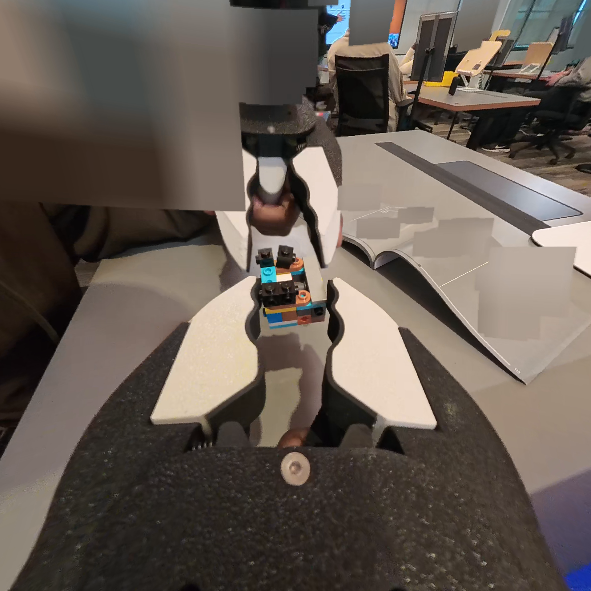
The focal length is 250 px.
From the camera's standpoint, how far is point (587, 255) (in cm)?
30.0

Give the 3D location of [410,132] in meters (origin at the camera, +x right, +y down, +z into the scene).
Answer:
(0.336, -0.475, 0.723)

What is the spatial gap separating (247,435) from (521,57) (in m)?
7.975

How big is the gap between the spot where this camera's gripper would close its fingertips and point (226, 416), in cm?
9.0

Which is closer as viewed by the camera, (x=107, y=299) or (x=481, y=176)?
(x=107, y=299)

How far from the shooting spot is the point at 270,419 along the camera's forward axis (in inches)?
7.11

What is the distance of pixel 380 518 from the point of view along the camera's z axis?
1.72 inches

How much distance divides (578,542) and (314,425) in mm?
151

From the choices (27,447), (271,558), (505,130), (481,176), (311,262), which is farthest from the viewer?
(505,130)

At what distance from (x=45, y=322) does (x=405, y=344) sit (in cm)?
29.9

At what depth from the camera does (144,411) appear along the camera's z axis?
0.063 meters

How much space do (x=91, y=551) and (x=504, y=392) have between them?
247mm

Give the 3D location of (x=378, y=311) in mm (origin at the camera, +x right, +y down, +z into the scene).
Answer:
(34, 7, 102)

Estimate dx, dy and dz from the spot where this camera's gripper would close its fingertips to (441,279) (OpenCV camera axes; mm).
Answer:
(141, -7, 95)

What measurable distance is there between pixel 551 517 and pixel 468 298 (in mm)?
157

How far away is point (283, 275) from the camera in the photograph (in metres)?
0.133

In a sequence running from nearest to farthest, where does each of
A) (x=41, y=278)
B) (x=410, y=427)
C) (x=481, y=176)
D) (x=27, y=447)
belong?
(x=410, y=427)
(x=27, y=447)
(x=41, y=278)
(x=481, y=176)

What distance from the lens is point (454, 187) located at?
451 millimetres

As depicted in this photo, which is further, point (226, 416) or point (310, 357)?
point (310, 357)

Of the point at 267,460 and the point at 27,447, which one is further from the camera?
the point at 27,447

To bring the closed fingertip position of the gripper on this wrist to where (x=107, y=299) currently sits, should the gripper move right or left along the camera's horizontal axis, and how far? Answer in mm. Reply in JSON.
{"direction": "left", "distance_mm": 203}

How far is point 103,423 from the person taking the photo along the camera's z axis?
0.198ft

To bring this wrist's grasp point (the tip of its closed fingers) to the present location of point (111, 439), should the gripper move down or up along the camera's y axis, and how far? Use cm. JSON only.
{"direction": "down", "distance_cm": 4.2}

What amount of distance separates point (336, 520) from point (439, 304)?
0.842ft

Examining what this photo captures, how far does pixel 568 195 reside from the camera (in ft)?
1.380

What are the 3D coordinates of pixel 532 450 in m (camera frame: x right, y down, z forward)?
(0.156, 0.102, 0.164)

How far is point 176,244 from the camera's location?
13.44 inches
